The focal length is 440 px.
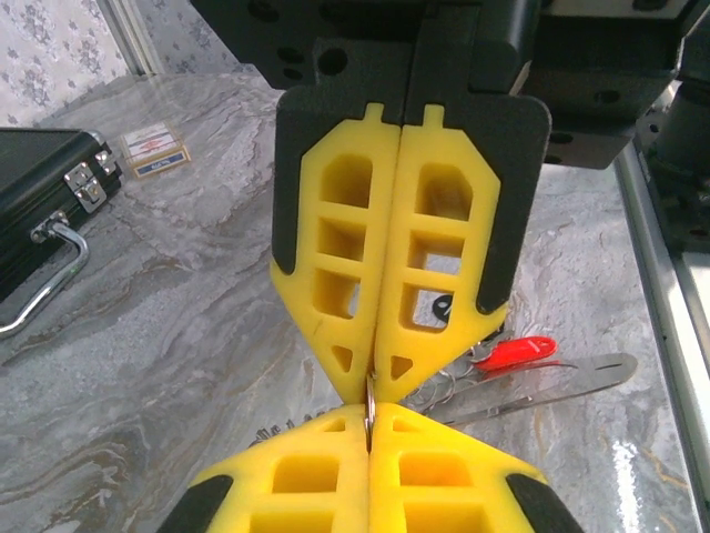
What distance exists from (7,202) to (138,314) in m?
0.14

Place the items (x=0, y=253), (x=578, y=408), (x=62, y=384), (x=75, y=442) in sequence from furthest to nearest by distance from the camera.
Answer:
(x=0, y=253) → (x=62, y=384) → (x=75, y=442) → (x=578, y=408)

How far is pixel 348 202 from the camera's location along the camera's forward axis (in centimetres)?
10.3

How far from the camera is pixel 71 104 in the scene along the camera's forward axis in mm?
642

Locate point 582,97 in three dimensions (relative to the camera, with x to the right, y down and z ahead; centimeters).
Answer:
(5.3, -4.1, 10.3)

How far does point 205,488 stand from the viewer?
2.41 inches

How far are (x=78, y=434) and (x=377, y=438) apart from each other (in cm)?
25.5

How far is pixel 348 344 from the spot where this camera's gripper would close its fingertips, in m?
0.02

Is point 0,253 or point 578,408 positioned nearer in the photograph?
point 578,408

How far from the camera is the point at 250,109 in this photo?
1.794ft

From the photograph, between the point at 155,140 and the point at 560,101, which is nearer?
the point at 560,101

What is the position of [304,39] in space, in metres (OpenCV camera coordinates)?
(-0.012, -0.050, 0.095)

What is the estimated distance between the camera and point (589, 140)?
0.373ft

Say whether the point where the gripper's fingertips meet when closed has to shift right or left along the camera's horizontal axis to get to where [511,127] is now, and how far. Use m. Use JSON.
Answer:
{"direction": "right", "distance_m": 0.026}

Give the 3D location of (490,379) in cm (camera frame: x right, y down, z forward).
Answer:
(7.4, 6.4, 24.7)

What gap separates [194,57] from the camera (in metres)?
0.75

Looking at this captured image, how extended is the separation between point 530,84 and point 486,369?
0.18 m

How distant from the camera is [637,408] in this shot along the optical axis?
0.23 meters

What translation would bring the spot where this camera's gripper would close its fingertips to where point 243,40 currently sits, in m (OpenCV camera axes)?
(-0.028, -0.087, 0.006)

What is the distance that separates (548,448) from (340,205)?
192mm

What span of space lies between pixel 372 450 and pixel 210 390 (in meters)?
0.22

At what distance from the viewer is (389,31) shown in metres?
0.09

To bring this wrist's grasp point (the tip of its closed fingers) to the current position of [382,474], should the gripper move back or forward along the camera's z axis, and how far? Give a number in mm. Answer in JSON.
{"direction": "back", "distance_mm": 29}

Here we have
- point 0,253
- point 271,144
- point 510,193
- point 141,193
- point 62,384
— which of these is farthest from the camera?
point 271,144

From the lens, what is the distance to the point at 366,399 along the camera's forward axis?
3.77 inches

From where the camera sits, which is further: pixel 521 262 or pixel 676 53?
pixel 521 262

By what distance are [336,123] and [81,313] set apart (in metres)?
0.32
